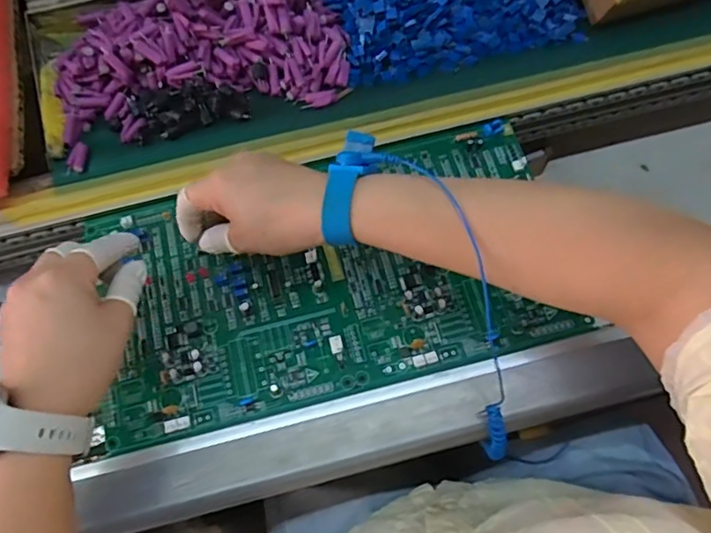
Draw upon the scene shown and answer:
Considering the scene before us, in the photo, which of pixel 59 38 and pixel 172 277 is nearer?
pixel 172 277

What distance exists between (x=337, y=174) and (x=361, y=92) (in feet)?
0.53

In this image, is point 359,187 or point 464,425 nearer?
point 359,187

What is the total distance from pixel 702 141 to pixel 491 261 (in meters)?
0.39

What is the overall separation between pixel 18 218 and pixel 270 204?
8.94 inches

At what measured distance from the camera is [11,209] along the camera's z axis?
1.451 feet

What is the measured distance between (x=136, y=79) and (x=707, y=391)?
1.508 feet

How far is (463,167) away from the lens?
473 mm

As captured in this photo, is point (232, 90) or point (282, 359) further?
point (232, 90)

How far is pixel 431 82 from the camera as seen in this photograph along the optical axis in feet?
1.62

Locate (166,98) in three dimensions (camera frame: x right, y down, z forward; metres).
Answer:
(-0.154, -0.137, 0.462)

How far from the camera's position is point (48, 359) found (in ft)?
1.00

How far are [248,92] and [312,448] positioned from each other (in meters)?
0.30

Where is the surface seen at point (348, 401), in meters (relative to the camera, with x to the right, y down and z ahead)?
(-0.005, 0.094, 0.401)

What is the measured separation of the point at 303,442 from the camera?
1.263 feet

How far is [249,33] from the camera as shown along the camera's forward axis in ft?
1.54

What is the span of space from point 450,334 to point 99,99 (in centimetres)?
34.6

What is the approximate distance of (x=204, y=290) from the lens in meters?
0.44

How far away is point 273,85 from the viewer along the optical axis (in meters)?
0.49

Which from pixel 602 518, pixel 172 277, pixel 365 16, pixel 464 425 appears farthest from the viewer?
pixel 365 16

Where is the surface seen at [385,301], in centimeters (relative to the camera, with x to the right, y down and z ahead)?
(2.2, 2.6, 43.3)

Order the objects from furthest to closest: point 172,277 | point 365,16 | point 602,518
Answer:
point 365,16, point 172,277, point 602,518

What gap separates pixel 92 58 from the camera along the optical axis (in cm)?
46.8
